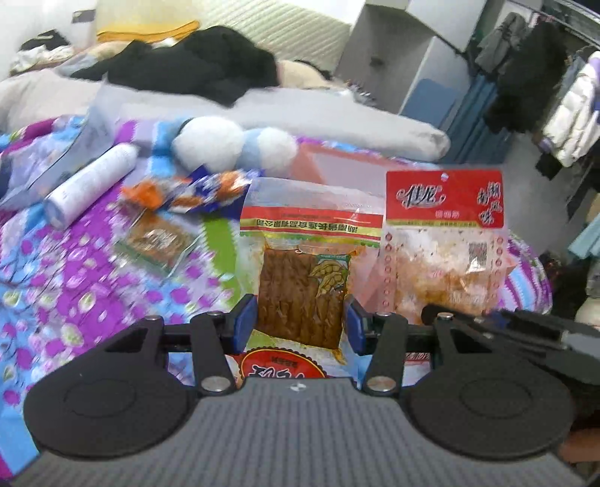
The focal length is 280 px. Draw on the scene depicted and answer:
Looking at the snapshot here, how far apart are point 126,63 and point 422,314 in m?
0.843

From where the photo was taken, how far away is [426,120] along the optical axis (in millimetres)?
1718

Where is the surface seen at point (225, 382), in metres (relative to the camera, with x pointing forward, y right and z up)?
(0.060, -0.018, -0.036)

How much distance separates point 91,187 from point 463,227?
0.462 meters

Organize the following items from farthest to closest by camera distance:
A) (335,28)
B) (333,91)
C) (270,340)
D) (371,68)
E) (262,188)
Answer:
(371,68) → (335,28) → (333,91) → (262,188) → (270,340)

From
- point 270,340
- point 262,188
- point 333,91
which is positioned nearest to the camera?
point 270,340

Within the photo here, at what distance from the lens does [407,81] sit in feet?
5.842

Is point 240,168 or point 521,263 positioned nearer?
point 240,168

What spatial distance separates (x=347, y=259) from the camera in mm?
148

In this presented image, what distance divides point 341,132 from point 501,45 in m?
1.405

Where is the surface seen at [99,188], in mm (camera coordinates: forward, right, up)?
(349, -310, 72)

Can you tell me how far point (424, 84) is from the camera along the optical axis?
65.92 inches

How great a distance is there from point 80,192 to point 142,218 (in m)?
0.109

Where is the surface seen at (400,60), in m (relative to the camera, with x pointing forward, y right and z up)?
(1.787, 0.787, 1.375)

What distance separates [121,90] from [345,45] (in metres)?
1.830

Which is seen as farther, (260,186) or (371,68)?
(371,68)

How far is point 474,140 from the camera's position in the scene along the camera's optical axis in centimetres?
204.9

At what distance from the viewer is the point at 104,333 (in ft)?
0.721

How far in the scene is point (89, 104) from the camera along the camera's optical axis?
1.487ft

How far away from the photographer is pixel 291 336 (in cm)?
13.9

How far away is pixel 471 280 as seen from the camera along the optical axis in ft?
0.576

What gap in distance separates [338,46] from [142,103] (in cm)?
177.2

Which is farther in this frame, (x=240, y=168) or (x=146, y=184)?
(x=240, y=168)
